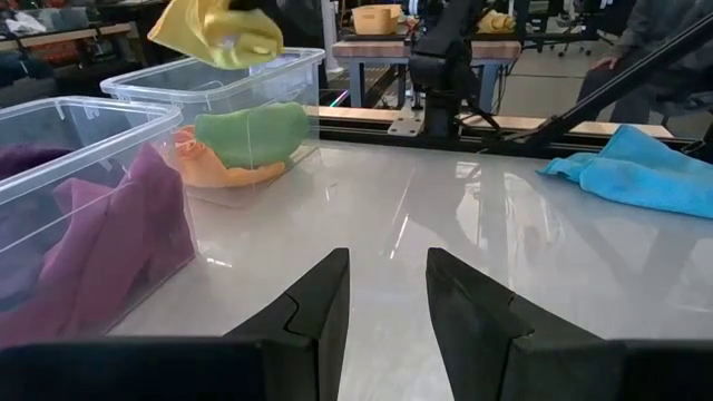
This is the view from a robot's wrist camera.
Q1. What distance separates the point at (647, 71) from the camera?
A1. 444 mm

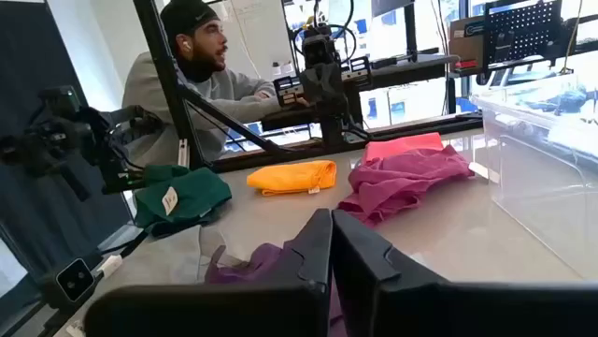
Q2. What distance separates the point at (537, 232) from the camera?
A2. 357 mm

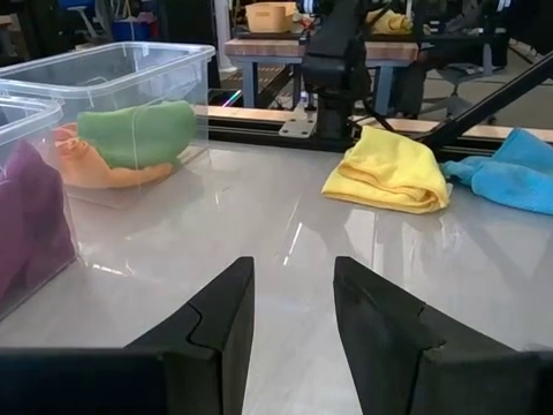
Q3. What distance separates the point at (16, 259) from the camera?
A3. 306 mm

